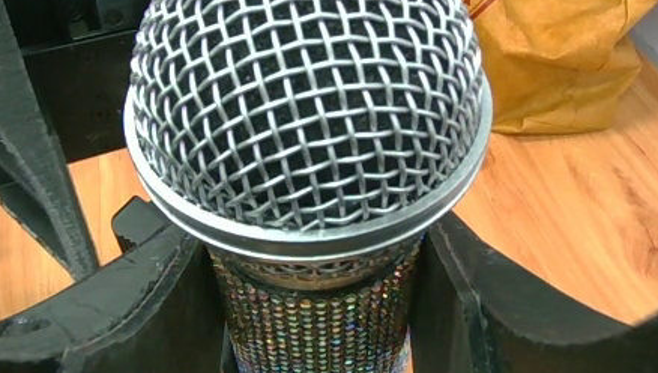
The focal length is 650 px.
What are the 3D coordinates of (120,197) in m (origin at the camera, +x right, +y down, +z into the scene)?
(-0.185, 0.009, 0.572)

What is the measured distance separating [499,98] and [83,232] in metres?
0.49

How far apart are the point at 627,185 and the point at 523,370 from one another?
0.58 m

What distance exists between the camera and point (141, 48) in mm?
89

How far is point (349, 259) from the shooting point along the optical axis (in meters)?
0.09

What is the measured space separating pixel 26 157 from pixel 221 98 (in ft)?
0.38

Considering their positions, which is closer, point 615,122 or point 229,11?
point 229,11

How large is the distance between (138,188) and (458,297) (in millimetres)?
524

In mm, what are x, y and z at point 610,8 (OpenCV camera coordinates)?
(244, -155, 549)

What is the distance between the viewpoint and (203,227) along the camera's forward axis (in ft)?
0.28

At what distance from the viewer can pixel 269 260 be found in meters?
0.09

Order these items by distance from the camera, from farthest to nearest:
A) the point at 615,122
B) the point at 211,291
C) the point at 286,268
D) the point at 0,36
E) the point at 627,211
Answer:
the point at 615,122 > the point at 627,211 > the point at 0,36 > the point at 211,291 > the point at 286,268

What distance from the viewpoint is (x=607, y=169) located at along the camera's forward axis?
1.986 ft

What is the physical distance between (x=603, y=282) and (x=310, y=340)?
1.553ft

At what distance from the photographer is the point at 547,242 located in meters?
0.55

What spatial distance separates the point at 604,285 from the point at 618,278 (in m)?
0.01

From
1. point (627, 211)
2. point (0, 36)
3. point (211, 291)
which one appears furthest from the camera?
point (627, 211)

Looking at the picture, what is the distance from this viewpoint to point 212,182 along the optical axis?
0.08 m

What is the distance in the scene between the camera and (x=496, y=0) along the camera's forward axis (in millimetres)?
563

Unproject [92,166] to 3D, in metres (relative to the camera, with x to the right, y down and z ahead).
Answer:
(-0.220, -0.020, 0.594)

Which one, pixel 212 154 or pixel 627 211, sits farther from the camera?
pixel 627 211

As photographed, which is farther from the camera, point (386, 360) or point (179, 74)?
point (386, 360)

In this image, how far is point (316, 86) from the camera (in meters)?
0.08
